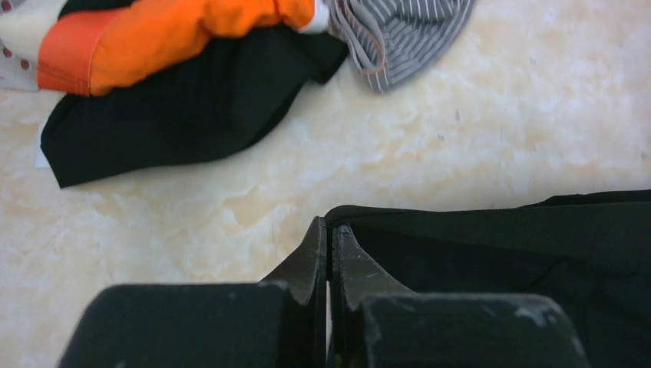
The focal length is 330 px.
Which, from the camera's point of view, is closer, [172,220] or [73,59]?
[73,59]

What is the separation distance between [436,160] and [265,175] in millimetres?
140

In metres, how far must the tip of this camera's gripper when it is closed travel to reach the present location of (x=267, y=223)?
0.120

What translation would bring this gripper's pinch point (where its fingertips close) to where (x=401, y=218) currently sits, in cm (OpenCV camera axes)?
(4.1, 0.0, 4.2)

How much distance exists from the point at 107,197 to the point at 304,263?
24.5cm

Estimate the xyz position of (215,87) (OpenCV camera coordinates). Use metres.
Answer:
(-0.092, -0.077, 0.262)

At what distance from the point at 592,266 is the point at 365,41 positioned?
0.775 feet

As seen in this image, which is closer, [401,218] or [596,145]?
[401,218]

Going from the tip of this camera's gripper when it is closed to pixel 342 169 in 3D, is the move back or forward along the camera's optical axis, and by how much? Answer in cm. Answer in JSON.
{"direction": "forward", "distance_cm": 12.1}

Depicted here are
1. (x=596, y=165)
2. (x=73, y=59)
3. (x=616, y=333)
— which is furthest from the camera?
(x=596, y=165)

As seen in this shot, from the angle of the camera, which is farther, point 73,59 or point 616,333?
point 616,333

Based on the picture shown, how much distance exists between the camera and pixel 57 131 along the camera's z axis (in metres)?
0.250

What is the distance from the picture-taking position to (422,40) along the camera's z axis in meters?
0.283

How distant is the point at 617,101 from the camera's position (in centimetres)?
28.4

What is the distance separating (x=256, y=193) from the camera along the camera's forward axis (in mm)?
265

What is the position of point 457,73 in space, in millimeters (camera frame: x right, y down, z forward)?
(112, -99, 293)

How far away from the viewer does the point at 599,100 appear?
0.284 metres

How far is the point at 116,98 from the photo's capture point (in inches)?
9.25

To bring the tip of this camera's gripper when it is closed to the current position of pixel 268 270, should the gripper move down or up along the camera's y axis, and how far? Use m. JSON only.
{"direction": "down", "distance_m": 0.045}

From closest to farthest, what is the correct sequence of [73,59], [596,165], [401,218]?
[401,218] → [73,59] → [596,165]

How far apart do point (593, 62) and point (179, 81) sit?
355 mm

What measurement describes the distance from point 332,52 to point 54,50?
0.193 metres

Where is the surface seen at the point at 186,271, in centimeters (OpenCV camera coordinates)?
(-10.9, 6.6, 24.9)

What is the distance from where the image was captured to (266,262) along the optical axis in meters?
0.250

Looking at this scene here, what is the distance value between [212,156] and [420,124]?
17.0cm

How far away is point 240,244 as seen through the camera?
0.833 ft

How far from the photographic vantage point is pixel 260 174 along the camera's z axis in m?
0.269
